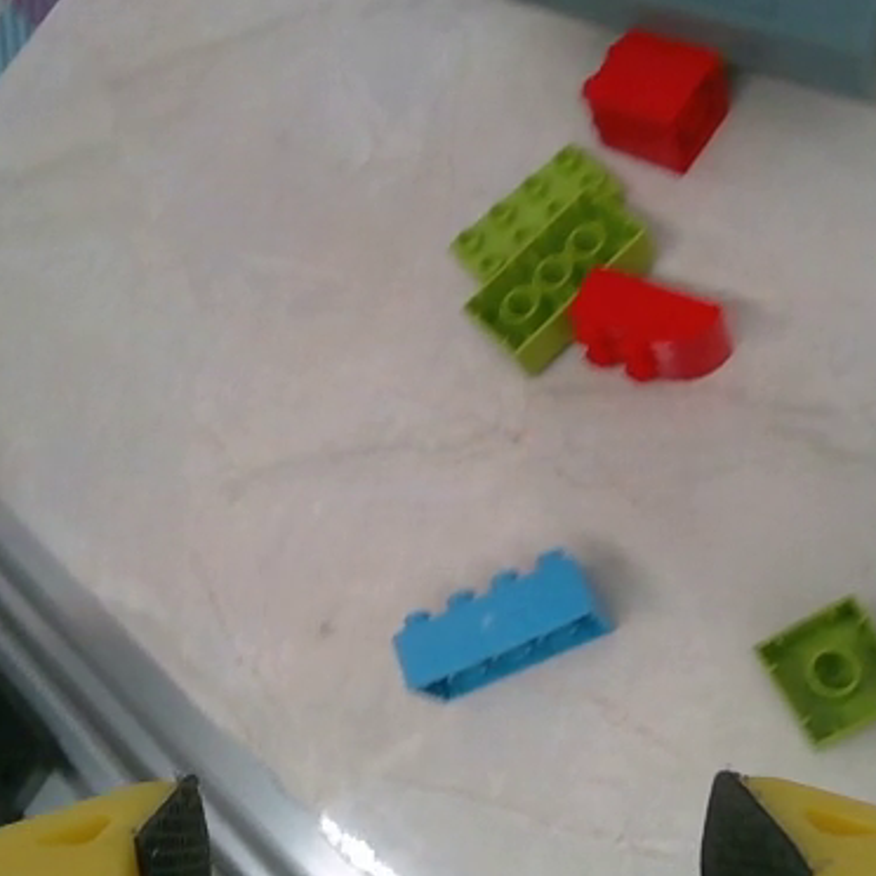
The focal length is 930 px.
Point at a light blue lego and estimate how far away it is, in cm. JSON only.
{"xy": [531, 618], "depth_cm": 27.8}
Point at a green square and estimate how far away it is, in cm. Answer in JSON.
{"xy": [839, 677], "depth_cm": 25.2}
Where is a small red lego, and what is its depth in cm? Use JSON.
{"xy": [655, 97], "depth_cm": 32.5}
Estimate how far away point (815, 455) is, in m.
0.293
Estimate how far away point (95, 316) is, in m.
0.445
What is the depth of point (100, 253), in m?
0.459
